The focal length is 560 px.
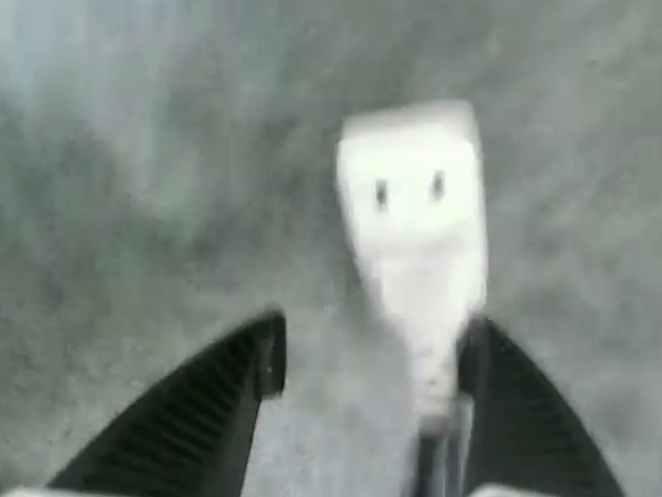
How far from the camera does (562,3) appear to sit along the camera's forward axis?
125 mm

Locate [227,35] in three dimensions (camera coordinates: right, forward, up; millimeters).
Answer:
(-24, 129, 49)

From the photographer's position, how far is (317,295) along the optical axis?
16.1 centimetres

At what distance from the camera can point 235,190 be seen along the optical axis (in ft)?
0.480

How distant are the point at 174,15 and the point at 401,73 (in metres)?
0.054

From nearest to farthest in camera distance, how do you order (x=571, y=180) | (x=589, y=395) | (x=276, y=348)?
(x=276, y=348)
(x=571, y=180)
(x=589, y=395)

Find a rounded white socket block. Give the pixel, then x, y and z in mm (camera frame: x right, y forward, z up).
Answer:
(415, 201), at (18, 122, 10)

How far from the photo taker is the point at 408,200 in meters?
0.122

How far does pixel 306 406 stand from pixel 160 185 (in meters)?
0.085

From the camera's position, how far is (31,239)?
6.07 inches

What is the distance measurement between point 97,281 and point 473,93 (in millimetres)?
114

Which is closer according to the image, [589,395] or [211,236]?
[211,236]

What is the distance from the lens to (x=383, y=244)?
0.128m

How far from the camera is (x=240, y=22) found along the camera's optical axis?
127 mm

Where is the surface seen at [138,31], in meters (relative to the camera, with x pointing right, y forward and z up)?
(-0.044, 0.128, 0.050)

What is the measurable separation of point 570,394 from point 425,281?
0.079 m

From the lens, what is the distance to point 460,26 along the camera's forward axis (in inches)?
5.02

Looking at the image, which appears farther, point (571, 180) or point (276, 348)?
point (571, 180)
